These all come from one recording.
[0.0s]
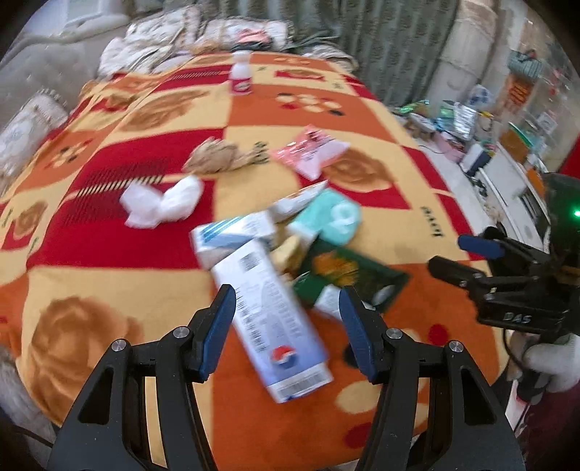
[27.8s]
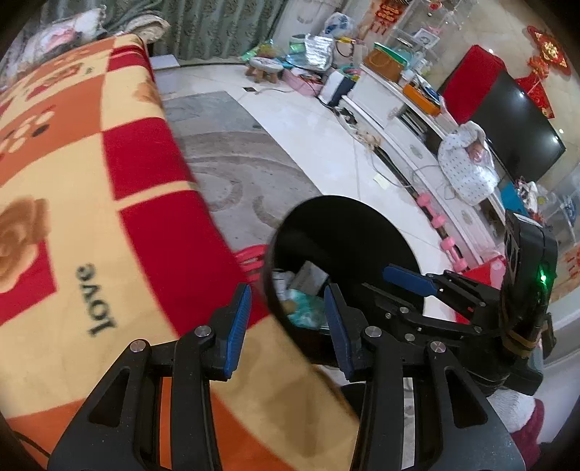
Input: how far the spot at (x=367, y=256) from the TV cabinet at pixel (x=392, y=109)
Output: Measured point to point, the spot at (x=367, y=256) and the TV cabinet at pixel (x=392, y=109) are 135.3 cm apart.
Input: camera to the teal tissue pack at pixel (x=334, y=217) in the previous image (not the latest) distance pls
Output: The camera depth at the teal tissue pack at pixel (x=334, y=217) in the previous image (not the latest) is 21.6 cm.
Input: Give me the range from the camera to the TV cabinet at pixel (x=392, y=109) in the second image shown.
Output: The TV cabinet at pixel (x=392, y=109) in the second image shown is at a depth of 118.3 cm.
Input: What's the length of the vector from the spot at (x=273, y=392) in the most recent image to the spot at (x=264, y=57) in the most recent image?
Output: The spot at (x=273, y=392) in the most recent image and the spot at (x=264, y=57) in the most recent image are 205.5 cm apart.
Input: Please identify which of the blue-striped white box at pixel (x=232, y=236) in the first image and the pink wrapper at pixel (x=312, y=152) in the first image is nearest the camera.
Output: For the blue-striped white box at pixel (x=232, y=236) in the first image versus the pink wrapper at pixel (x=312, y=152) in the first image, closer to the camera is the blue-striped white box.
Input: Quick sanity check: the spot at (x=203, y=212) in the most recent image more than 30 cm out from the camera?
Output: No.
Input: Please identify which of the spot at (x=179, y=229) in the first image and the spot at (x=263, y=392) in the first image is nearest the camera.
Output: Looking at the spot at (x=179, y=229) in the first image and the spot at (x=263, y=392) in the first image, what sits nearer the lens is the spot at (x=263, y=392) in the first image.
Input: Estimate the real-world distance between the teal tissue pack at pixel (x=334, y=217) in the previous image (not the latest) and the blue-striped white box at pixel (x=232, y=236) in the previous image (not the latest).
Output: Going straight from the teal tissue pack at pixel (x=334, y=217) in the previous image (not the latest) to the blue-striped white box at pixel (x=232, y=236) in the previous image (not the latest) covers 9.8 cm.
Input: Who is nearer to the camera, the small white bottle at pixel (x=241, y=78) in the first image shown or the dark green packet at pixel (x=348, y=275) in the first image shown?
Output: For the small white bottle at pixel (x=241, y=78) in the first image shown versus the dark green packet at pixel (x=348, y=275) in the first image shown, closer to the camera is the dark green packet.
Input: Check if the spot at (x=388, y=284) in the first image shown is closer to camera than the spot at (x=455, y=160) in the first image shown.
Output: Yes.
